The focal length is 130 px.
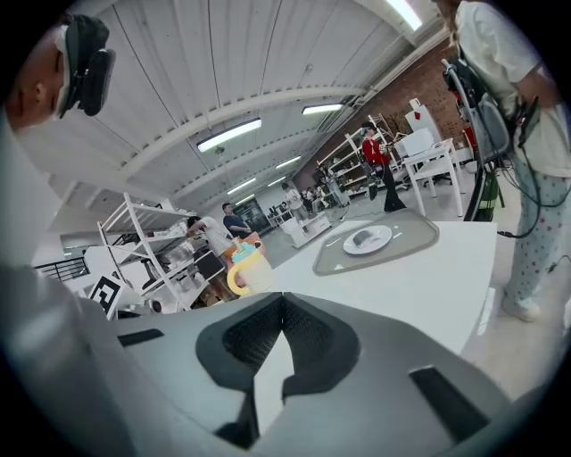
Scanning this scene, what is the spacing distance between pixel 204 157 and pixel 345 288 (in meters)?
3.745

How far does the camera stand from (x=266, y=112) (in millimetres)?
2407

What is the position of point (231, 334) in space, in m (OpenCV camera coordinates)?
(-0.027, 0.053, 0.054)

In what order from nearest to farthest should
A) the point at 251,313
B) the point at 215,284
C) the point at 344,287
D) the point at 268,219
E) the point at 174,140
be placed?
the point at 251,313 → the point at 344,287 → the point at 215,284 → the point at 174,140 → the point at 268,219

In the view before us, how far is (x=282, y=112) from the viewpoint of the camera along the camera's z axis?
2.661 metres

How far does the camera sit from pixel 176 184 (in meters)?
2.925

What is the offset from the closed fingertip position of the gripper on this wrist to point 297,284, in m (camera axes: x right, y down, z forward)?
(0.042, 0.128, 0.294)

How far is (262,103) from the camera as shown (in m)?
1.910

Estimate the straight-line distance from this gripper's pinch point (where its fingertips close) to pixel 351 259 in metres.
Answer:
0.318

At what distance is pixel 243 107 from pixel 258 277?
2.665m

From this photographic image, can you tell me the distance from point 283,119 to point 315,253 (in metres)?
3.740

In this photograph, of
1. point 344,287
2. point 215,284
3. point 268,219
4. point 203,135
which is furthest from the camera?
point 268,219

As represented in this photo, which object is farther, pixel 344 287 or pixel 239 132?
pixel 239 132

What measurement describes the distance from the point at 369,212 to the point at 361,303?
274.3 cm

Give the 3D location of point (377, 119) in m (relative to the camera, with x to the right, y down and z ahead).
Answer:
(2.279, -2.674, 2.448)

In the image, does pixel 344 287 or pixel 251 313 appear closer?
pixel 251 313

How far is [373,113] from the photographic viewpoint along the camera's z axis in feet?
8.100

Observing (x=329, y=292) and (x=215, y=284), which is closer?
(x=329, y=292)

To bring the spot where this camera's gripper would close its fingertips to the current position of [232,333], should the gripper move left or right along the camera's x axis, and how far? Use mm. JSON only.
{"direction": "left", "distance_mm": 20}

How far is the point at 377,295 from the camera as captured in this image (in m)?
0.216

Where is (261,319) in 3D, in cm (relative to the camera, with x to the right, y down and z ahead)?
(-1.6, 6.1, 7.8)

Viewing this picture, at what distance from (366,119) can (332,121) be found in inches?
43.19

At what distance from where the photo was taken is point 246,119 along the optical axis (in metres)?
2.335

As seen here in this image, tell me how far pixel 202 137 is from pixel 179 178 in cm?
143.7

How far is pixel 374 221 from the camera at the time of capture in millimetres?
437

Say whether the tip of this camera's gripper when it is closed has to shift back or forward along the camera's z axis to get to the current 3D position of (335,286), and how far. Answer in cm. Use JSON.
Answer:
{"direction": "forward", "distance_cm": 20.0}

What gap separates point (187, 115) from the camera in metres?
1.463
